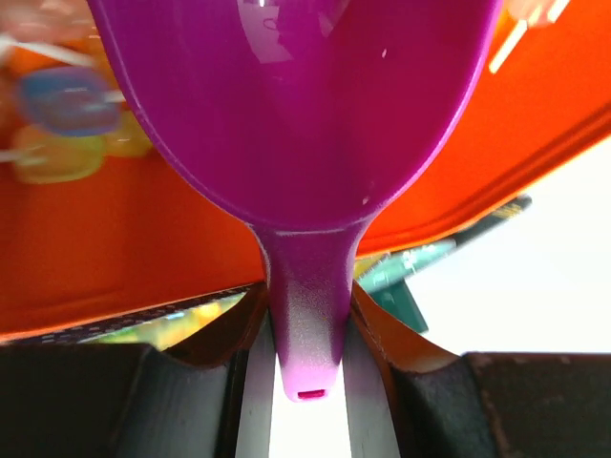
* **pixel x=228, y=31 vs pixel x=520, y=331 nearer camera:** pixel x=228, y=31
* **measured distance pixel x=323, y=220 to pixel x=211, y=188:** 23 millimeters
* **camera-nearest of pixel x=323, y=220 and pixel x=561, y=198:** pixel x=323, y=220
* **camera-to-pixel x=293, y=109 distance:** 80 millimeters
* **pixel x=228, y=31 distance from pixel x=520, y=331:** 543 millimeters
